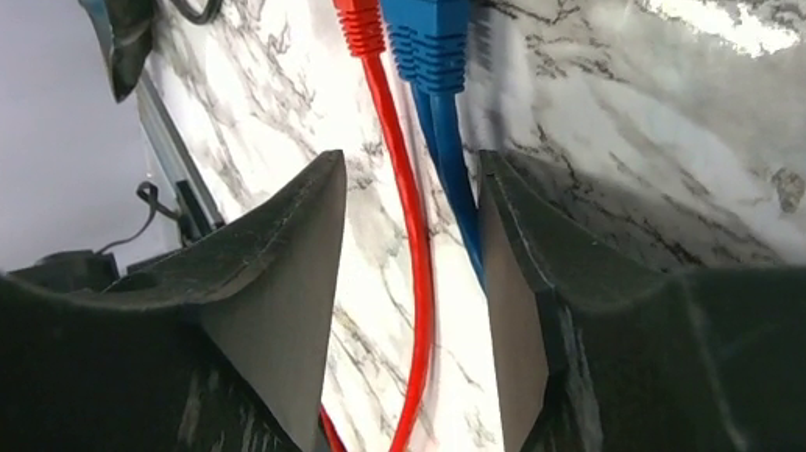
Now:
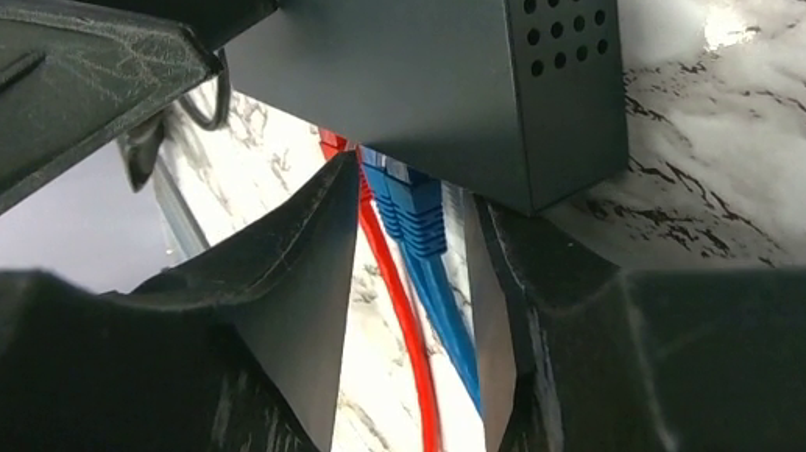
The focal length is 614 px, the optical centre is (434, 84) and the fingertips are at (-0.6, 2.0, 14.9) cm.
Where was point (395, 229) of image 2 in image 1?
[408, 67]
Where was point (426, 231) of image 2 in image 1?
[444, 59]
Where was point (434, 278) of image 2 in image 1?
[443, 121]
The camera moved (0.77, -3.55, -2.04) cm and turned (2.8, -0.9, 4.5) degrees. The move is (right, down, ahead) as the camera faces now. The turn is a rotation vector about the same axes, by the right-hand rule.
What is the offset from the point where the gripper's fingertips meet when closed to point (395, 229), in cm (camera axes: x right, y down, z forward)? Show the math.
Match in image 1: (408, 67)
Lens distortion: small
With the camera's turn undone = (408, 67) rotated by (-2.8, 0.9, -4.5) degrees = (418, 99)
Shift in y = 99 - 229 = -130 px
Pixels from centre = 99 - 84 = 15 px
Depth = (focal length * move down - pixels from centre * move ahead) / shift = (614 * (-3.55) - 15 * (-2.04)) / (-130) = (-2179.7 - (-30.6)) / (-130) = -2149.1 / (-130) = 16.5 cm
Right of the camera = (x - centre x) * depth / focal length = (395 - 434) * 16.5 / 614 = -1.0 cm
Down from the camera = (y - centre y) * depth / focal length = (229 - 84) * 16.5 / 614 = 3.9 cm
Offset = (right, down, depth) - fingertips = (-1.0, 3.9, 16.5) - (-0.6, 2.0, 14.9) = (-0.4, 1.9, 1.6) cm
If I closed now, would that point be between the fingertips? no
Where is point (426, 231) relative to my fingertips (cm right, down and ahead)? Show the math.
Match in image 1: (444, 59)
Lens distortion: small
With the camera's turn undone = (444, 59) rotated by (-2.8, 0.9, -4.5) degrees = (453, 88)
Shift in y = 88 - 231 = -143 px
Pixels from centre = 88 - 84 = 4 px
Depth = (focal length * move down - pixels from centre * move ahead) / shift = (614 * (-3.55) - 4 * (-2.04)) / (-143) = (-2179.7 - (-8.16)) / (-143) = -2171.54 / (-143) = 15.2 cm
Right of the camera = (x - centre x) * depth / focal length = (426 - 434) * 15.2 / 614 = -0.2 cm
Down from the camera = (y - centre y) * depth / focal length = (231 - 84) * 15.2 / 614 = 3.6 cm
Offset = (right, down, depth) - fingertips = (-0.2, 3.6, 15.2) - (-0.6, 2.0, 14.9) = (0.4, 1.6, 0.3) cm
If I closed now, would that point be between the fingertips? maybe
